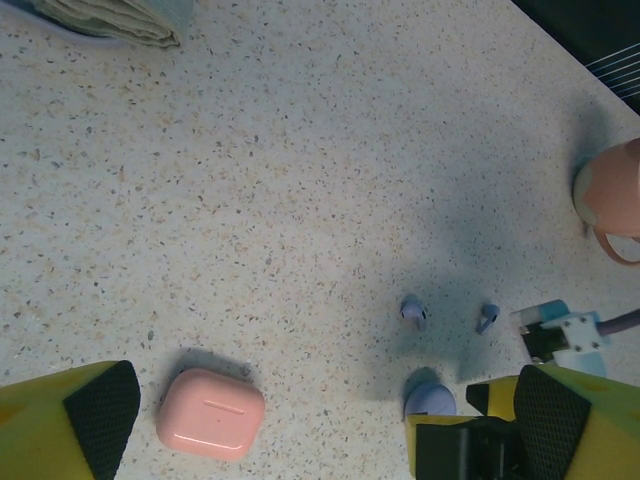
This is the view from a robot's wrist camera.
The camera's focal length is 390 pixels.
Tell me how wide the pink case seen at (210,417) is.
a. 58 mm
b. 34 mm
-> a
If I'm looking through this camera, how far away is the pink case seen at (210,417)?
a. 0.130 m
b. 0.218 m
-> b
